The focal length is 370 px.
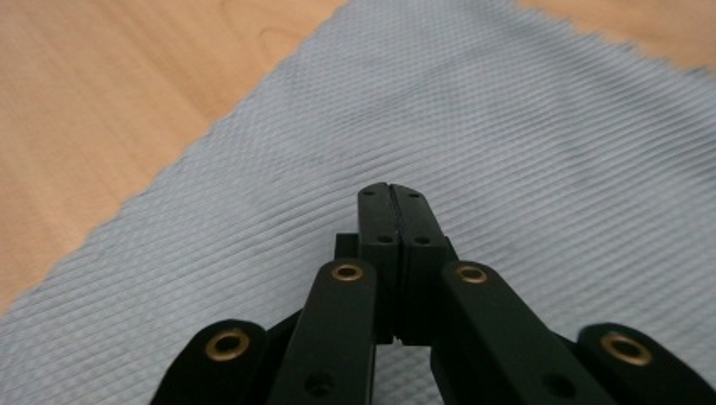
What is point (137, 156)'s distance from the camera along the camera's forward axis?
0.131 metres

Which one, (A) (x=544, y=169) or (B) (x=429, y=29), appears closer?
(A) (x=544, y=169)

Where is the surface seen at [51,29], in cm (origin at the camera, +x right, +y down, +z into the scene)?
(-13.4, -7.7, 16.0)

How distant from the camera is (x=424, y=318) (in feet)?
0.256

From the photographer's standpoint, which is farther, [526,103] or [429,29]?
[429,29]

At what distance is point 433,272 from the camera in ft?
0.250

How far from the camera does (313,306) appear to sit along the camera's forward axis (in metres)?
0.062

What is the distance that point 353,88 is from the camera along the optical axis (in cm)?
14.7

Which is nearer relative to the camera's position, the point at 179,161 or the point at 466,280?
the point at 466,280

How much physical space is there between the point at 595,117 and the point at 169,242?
0.528 feet

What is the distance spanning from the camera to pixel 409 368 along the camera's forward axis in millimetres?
88

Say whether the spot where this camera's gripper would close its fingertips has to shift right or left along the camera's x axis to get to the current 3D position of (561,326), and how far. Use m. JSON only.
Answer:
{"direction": "right", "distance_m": 0.050}

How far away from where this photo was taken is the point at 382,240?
0.080 meters

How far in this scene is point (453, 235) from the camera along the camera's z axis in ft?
0.385

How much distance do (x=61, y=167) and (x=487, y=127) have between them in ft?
0.506

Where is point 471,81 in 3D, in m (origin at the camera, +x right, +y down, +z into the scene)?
(0.047, -0.050, 0.149)

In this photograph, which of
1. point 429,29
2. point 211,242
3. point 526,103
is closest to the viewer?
point 211,242

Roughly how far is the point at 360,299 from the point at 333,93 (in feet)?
0.336

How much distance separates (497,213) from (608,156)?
0.168 feet

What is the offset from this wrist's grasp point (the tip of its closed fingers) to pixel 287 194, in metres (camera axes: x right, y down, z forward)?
(-0.032, -0.011, 0.012)

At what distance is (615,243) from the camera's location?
0.117 metres

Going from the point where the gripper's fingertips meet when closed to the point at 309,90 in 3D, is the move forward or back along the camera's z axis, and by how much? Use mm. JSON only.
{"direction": "forward", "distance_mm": 34}

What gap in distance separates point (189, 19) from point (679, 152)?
0.209 meters

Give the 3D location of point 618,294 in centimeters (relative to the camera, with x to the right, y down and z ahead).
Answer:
(7.9, 2.7, 11.0)

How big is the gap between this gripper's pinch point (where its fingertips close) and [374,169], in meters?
0.026

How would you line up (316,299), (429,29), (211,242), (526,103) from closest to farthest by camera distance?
(316,299), (211,242), (526,103), (429,29)

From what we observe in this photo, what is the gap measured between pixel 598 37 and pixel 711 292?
11.4 cm
